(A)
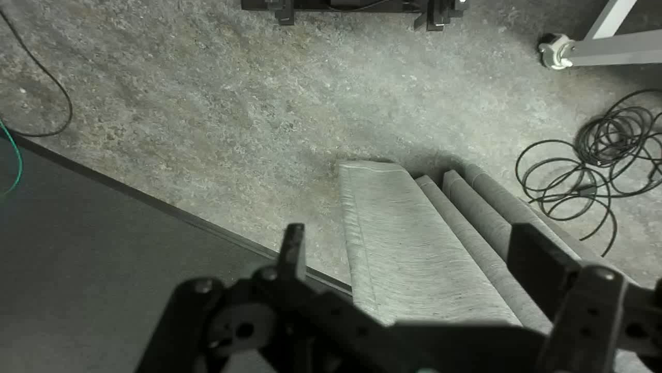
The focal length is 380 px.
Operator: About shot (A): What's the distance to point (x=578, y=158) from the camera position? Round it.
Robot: 4 feet
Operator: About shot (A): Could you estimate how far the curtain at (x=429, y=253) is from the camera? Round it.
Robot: 2 feet
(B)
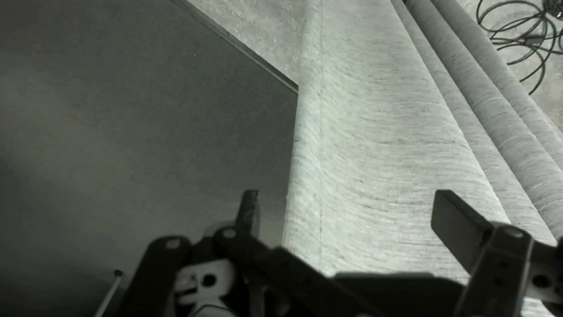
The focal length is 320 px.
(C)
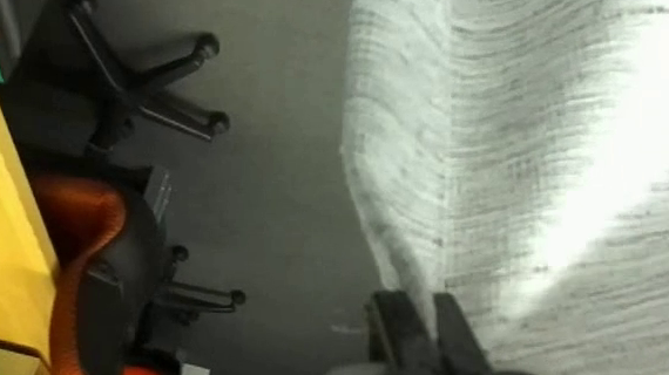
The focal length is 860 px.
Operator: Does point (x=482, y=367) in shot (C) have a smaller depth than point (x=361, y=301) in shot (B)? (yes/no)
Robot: no
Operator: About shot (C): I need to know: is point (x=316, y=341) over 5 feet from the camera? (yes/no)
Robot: yes
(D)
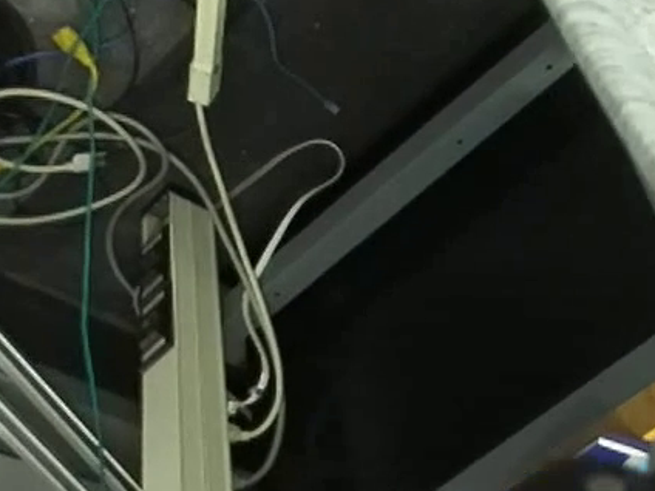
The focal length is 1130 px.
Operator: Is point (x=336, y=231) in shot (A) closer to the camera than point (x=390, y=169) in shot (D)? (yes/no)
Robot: yes
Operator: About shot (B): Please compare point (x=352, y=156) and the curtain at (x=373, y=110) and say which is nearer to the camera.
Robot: point (x=352, y=156)
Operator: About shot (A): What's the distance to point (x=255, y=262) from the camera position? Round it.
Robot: 5 feet
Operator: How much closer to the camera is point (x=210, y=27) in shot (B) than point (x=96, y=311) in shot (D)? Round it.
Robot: 2 feet
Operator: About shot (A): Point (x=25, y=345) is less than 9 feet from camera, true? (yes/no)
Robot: yes
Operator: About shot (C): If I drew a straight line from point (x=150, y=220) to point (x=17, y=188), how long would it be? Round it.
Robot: 2 feet
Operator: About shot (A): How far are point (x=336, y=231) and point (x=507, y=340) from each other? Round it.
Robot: 4 feet
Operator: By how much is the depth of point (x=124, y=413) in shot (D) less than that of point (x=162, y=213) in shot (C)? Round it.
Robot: 4 feet
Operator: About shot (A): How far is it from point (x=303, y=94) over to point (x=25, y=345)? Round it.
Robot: 5 feet
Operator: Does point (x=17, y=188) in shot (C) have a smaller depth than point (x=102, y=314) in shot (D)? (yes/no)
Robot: yes
